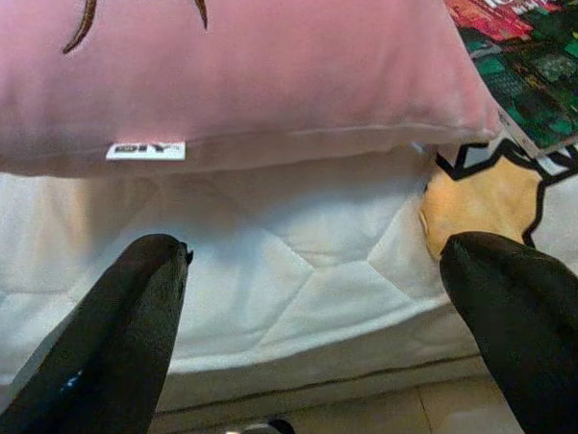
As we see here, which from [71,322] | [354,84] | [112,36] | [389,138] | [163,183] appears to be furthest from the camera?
[163,183]

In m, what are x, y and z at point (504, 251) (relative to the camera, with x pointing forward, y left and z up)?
(0.083, -0.046, -0.007)

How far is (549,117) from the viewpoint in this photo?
0.257 meters

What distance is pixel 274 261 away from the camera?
0.253m

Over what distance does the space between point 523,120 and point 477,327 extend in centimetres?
22.0

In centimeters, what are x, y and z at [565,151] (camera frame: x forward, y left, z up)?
(25.9, -18.5, 4.4)

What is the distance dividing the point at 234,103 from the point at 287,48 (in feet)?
0.103

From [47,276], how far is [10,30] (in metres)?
0.154

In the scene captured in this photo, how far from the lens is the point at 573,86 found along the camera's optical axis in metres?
0.268

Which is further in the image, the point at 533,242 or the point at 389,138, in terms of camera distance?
the point at 533,242

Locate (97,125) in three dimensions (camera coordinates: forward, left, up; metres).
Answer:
(0.150, 0.074, 0.035)

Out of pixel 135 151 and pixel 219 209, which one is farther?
pixel 219 209

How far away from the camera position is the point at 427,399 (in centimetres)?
71.6

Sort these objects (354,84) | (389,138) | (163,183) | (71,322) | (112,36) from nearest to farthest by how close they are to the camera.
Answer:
1. (71,322)
2. (112,36)
3. (354,84)
4. (389,138)
5. (163,183)

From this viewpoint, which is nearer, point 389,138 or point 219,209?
point 389,138

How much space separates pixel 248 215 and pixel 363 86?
0.377 feet

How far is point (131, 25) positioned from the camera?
144 millimetres

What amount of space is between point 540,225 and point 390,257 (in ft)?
0.333

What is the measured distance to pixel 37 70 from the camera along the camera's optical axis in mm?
140

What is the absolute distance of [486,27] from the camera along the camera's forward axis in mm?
295

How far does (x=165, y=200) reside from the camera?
252mm

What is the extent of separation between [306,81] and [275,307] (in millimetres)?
145

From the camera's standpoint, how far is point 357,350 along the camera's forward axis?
0.334m
